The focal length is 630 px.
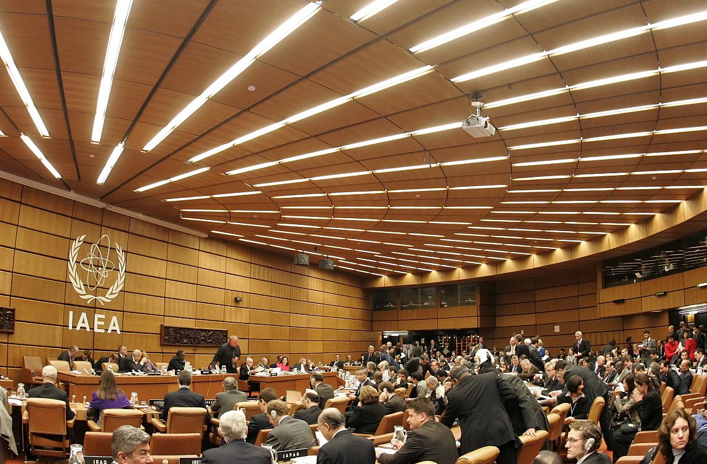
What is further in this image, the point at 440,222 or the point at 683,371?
the point at 440,222

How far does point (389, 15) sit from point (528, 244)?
16.7 m

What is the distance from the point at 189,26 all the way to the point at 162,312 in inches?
519

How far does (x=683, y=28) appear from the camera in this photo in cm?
722

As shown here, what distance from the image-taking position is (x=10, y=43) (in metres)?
7.41

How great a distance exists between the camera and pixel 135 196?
1586 centimetres

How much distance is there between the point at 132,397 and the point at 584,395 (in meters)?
7.50

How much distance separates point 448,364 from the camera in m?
20.9

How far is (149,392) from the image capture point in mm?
13158

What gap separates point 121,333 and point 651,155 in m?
13.6

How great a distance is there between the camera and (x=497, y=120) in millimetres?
9822

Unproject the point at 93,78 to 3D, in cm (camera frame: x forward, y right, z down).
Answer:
(844, -358, -211)

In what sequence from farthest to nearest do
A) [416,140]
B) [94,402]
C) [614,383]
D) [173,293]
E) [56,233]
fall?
[173,293], [56,233], [614,383], [416,140], [94,402]

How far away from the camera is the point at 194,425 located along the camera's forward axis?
8376 mm

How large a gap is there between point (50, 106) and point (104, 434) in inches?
240

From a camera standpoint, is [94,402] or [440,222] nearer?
[94,402]

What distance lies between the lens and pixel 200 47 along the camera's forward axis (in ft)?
24.3

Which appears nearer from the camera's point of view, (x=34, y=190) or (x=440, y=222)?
(x=34, y=190)

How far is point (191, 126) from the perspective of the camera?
33.5 ft

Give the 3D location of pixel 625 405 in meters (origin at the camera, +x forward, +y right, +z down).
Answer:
(8.72, 3.60, 2.29)

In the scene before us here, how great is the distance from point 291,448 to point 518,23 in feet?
16.6

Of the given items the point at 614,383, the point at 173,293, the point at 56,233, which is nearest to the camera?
the point at 614,383

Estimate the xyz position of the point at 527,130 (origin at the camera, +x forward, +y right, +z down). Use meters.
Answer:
(10.29, 2.80, -1.64)
